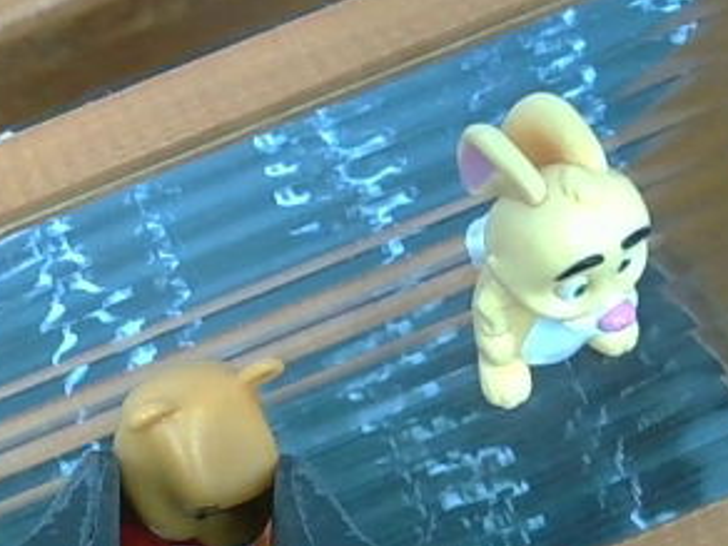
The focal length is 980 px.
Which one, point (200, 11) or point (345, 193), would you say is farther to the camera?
point (345, 193)

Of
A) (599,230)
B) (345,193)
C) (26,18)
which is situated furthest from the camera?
(345,193)

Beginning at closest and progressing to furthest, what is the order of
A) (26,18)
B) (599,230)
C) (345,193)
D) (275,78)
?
(26,18) → (599,230) → (275,78) → (345,193)

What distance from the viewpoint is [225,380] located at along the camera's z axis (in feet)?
0.46

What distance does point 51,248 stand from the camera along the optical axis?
36.6 centimetres

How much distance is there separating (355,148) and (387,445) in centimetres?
11.9

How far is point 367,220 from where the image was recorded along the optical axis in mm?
371

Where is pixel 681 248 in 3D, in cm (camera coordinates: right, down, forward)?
(10.3, -0.7, 34.1)

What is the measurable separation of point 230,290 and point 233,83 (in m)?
0.15

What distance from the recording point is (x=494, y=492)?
324mm

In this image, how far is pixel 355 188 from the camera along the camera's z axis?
377 mm

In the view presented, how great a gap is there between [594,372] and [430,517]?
75mm

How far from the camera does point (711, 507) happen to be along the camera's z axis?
170 millimetres

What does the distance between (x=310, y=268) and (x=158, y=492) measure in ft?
0.76

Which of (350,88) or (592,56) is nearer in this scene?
(350,88)

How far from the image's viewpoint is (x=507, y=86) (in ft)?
1.28

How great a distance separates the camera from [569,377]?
34.3 cm

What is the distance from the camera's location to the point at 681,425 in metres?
0.33

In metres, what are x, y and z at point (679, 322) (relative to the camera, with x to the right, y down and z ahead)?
(0.104, 0.018, 0.346)

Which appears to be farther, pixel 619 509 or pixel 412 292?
pixel 412 292

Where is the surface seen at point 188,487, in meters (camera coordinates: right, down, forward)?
(-0.024, 0.030, 0.131)
